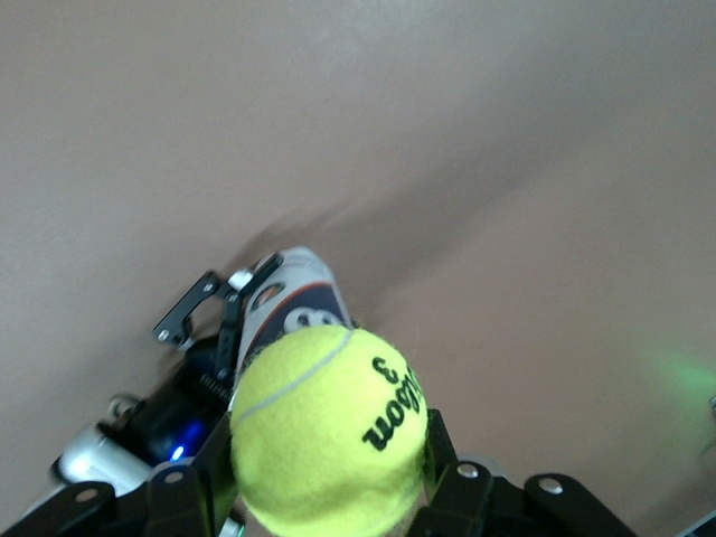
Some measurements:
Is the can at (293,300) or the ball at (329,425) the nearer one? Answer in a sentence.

Weighing the can at (293,300) against the ball at (329,425) for camera distance, the nearer is the ball.

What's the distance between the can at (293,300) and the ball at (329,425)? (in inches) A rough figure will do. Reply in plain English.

Straight-line distance, the can at (293,300) to the ball at (329,425): 5 in.

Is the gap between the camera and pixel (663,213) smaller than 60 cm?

yes

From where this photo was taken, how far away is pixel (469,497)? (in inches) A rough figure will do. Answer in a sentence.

Pixel (469,497) has a depth from the camera of 4 in.

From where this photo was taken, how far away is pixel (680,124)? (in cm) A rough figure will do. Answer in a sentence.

The estimated depth of pixel (680,124) from the camera is 44 cm.

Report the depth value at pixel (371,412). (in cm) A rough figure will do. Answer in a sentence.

The depth of pixel (371,412) is 12 cm.

